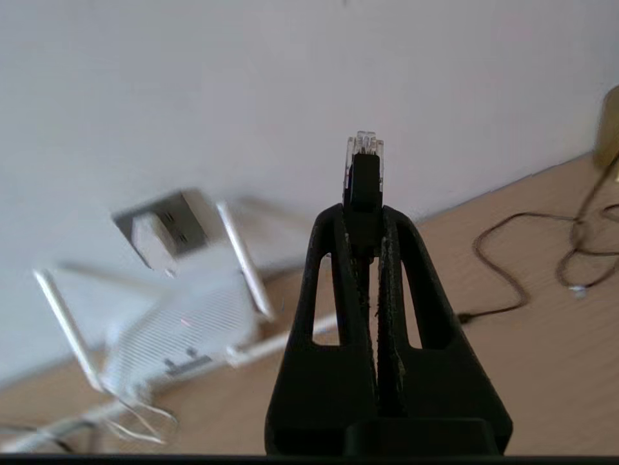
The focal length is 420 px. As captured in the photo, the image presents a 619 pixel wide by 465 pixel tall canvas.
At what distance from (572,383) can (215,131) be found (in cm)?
46.2

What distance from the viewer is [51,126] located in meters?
0.45

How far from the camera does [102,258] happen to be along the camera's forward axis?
0.54 m

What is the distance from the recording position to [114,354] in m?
0.54

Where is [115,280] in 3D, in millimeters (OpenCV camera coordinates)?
(-257, 64, 562)

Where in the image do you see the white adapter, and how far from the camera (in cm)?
[153, 241], 52.0 cm

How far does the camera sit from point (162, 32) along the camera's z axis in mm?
422

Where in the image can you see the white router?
(184,329)

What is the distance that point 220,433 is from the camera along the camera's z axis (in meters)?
0.46

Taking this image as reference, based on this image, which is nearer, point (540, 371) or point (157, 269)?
point (540, 371)

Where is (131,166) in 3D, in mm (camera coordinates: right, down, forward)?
(-203, -75, 487)

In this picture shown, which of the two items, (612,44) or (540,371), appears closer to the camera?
(540,371)

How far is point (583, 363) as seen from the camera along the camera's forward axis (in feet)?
1.34

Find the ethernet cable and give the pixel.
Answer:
[364, 174]

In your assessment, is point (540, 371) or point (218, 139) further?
point (218, 139)

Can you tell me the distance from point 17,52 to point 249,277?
1.091 feet

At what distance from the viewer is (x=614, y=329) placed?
42.5cm

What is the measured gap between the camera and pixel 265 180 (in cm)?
53.5

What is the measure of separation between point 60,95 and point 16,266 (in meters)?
0.23

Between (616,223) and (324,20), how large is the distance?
1.476 feet

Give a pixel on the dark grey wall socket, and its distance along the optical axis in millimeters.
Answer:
(180, 216), 534 millimeters
